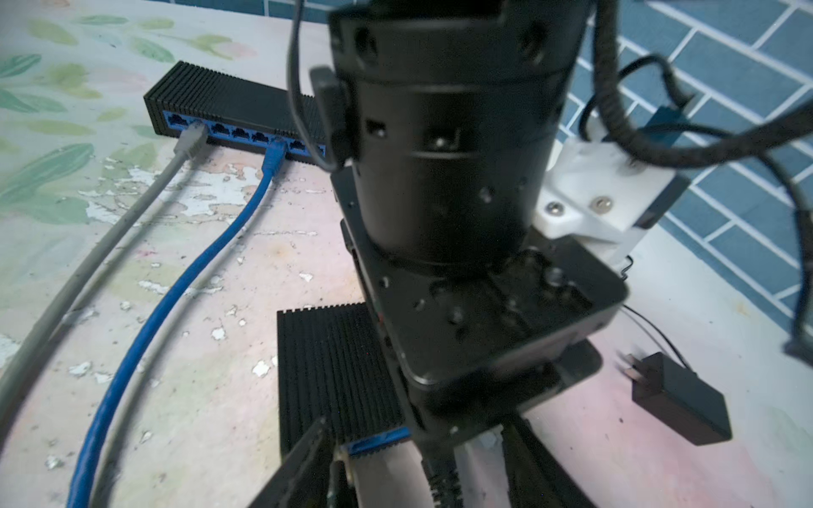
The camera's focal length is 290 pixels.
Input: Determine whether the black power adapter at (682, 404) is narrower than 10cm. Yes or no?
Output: yes
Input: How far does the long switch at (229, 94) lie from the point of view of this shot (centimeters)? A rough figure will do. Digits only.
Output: 24
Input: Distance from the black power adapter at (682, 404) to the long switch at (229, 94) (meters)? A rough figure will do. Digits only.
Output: 0.41
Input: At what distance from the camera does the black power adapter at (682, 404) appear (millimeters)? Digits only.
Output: 191
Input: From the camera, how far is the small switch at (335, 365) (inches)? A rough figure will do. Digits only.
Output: 5
